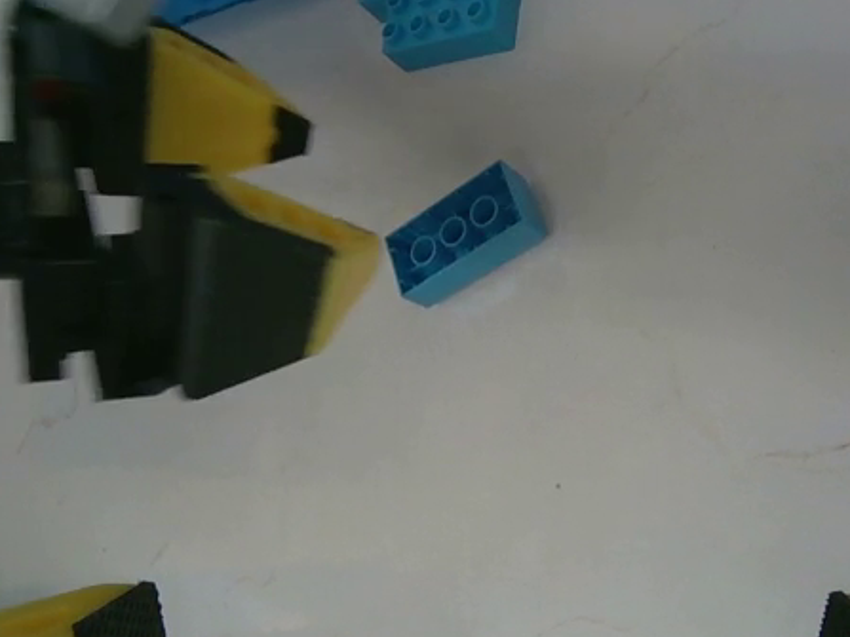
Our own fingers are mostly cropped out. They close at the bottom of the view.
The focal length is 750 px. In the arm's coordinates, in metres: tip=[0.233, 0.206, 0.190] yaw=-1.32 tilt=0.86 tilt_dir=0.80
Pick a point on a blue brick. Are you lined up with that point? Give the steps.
Blue brick: at (487, 223)
Going straight down, the gripper lands at: (773, 571)
Error right in the picture ≈ -0.095 m
Error up in the picture ≈ 0.133 m
Picture right, in the arm's axes = (cos(yaw), sin(yaw)) = (cos(-1.32), sin(-1.32)) = (0.248, -0.969)
Picture up, in the arm's axes = (-sin(yaw), cos(yaw)) = (0.969, 0.248)
Move = error right × picture right + error up × picture up = -0.095 × (0.248, -0.969) + 0.133 × (0.969, 0.248) = (0.105, 0.125) m
Target = tip + move = (0.233, 0.206) + (0.105, 0.125) = (0.338, 0.331) m
Length of the move = √(0.105² + 0.125²) = 0.163 m
Lined up (within 0.02 m)? 0.163 ≥ 0.02, so no
